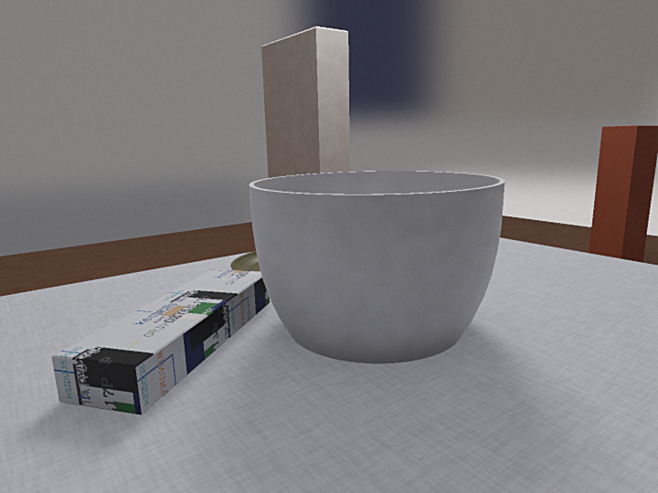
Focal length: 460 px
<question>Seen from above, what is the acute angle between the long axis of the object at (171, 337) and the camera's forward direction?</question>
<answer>16 degrees</answer>
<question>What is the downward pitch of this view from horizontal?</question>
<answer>13 degrees</answer>
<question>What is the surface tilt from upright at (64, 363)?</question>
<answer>0 degrees</answer>
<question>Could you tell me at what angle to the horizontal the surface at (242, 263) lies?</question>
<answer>29 degrees</answer>
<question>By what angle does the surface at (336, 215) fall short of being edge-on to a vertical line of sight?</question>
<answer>0 degrees</answer>
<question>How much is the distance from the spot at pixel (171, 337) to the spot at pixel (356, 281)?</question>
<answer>0.105m</answer>
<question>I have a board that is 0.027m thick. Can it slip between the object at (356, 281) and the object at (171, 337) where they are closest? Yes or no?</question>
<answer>No</answer>
